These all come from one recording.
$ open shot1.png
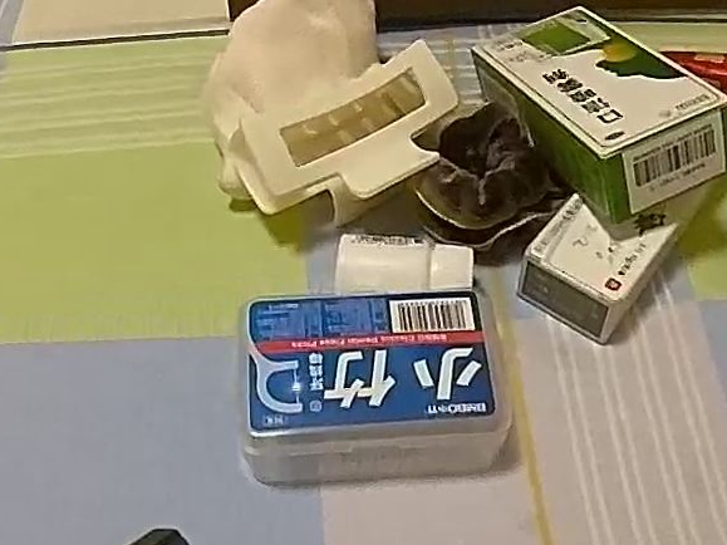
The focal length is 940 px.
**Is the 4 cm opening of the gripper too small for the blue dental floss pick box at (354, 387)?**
Yes.

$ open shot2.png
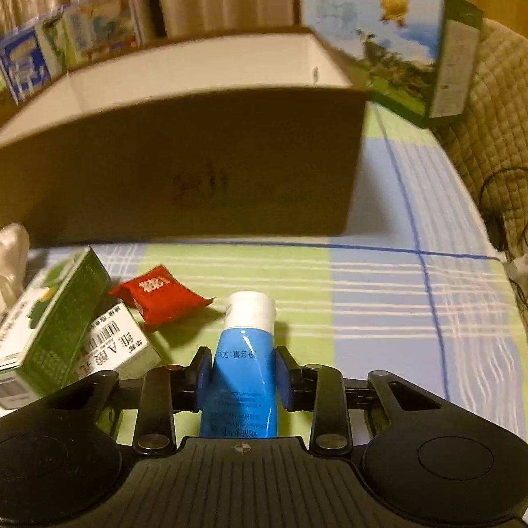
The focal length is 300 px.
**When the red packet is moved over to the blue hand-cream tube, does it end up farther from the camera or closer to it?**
Closer.

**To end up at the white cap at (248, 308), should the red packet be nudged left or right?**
Right.

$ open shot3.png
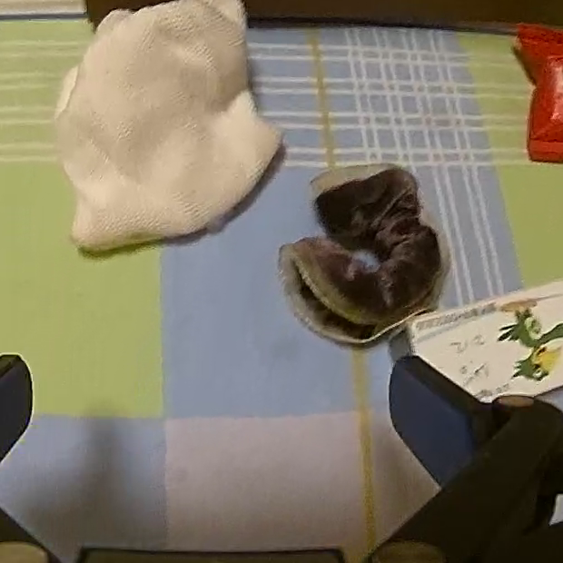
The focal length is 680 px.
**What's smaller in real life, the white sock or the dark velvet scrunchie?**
The dark velvet scrunchie.

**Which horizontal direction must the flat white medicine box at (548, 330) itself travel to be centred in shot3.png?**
Left.

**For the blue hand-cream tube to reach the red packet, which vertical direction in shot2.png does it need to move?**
Up.

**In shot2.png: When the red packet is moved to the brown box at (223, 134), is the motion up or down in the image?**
Up.

